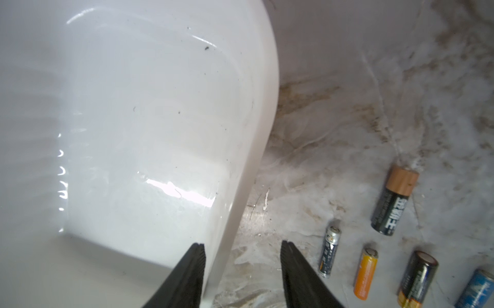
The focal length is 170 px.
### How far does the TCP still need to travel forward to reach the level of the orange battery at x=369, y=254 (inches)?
Something like 1.2 inches.

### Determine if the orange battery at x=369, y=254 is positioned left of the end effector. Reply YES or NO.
NO.

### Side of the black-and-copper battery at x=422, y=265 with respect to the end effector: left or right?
From what I can see, right.

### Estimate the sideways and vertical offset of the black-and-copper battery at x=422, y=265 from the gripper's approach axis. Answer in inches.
It's 5.5 inches right and 1.9 inches down in the gripper's frame.

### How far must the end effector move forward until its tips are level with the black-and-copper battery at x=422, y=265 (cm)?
2.3 centimetres forward.

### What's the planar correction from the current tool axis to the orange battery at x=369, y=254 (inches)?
To center the orange battery at x=369, y=254 on the tool axis, the gripper moves 4.0 inches right and 1.8 inches down.

